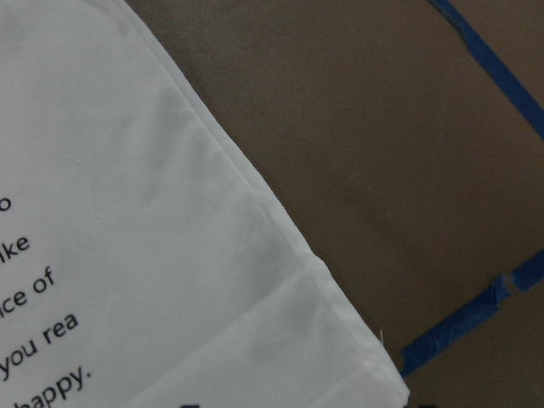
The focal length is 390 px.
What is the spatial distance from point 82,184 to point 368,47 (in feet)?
0.529

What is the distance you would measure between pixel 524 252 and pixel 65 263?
215 millimetres

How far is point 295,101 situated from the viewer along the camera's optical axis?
19.9 centimetres

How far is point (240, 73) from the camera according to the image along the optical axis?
8.04 inches

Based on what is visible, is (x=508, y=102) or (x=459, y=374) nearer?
(x=459, y=374)

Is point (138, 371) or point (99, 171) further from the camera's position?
point (99, 171)

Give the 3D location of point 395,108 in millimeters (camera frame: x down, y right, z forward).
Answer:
(-47, 61, 196)

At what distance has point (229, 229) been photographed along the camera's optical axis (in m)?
0.187

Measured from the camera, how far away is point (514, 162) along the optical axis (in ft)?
0.613

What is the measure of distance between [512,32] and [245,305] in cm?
19.0

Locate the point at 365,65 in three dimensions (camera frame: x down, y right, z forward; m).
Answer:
(-0.070, 0.047, 0.201)

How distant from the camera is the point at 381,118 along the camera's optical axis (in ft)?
0.640

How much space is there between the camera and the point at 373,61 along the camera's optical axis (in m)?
0.201

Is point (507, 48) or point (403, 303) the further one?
point (507, 48)

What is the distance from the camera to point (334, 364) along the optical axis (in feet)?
0.566

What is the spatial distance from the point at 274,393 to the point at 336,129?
0.414ft

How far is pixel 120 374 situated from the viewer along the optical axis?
177 mm

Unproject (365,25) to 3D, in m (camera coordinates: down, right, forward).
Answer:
(-0.093, 0.049, 0.205)

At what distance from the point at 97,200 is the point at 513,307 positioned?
0.658ft

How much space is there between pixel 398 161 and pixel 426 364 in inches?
3.66

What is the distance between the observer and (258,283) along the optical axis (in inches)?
7.15
